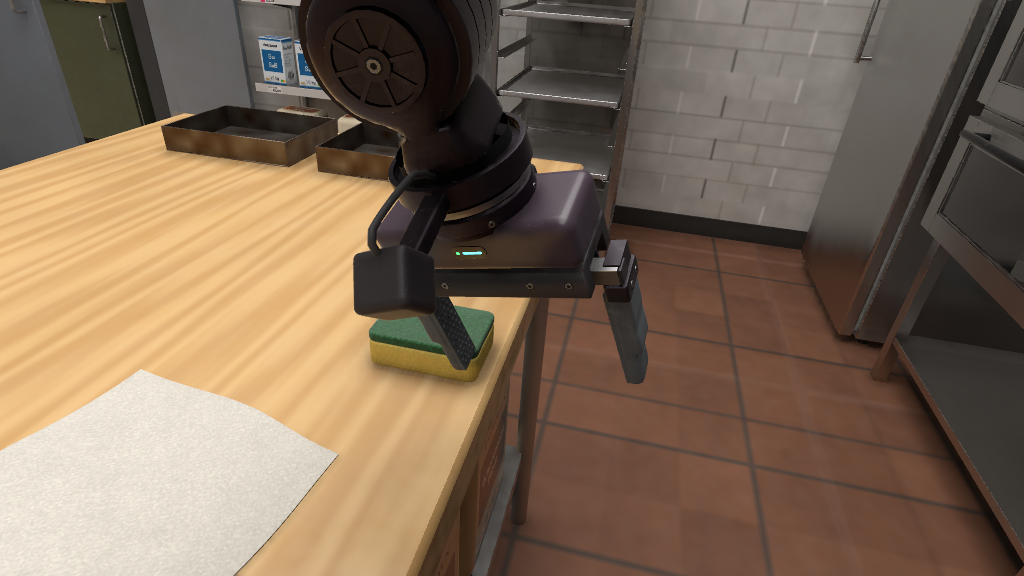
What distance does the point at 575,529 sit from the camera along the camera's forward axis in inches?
54.96

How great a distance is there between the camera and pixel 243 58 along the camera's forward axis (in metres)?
2.924

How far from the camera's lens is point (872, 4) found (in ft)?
7.652

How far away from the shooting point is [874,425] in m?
1.782

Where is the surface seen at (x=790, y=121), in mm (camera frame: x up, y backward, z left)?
(765, -2613, -1279)

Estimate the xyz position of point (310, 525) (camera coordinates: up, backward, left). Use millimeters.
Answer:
(-145, -347, 123)

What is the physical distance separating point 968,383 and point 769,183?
1.339 m

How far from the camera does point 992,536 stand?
1.448 m

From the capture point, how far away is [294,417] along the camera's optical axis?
1.395 feet

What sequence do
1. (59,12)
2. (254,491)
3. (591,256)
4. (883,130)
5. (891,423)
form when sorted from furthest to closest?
1. (59,12)
2. (883,130)
3. (891,423)
4. (254,491)
5. (591,256)

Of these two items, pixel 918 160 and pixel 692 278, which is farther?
pixel 692 278

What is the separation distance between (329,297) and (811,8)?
2.601 metres

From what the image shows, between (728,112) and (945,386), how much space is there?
1505 mm

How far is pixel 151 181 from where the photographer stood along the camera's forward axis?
809 millimetres

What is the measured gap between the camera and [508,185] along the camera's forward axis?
25.2 cm

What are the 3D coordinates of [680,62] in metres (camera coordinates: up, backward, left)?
(1.031, -2.600, -0.770)

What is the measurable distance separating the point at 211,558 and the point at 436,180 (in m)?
0.255

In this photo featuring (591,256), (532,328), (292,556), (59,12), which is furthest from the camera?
(59,12)

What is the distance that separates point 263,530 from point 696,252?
268.2cm

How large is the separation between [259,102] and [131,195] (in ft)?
9.009

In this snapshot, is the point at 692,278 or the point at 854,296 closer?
the point at 854,296

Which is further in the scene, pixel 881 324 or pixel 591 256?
pixel 881 324

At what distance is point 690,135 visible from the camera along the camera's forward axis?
2.743 meters
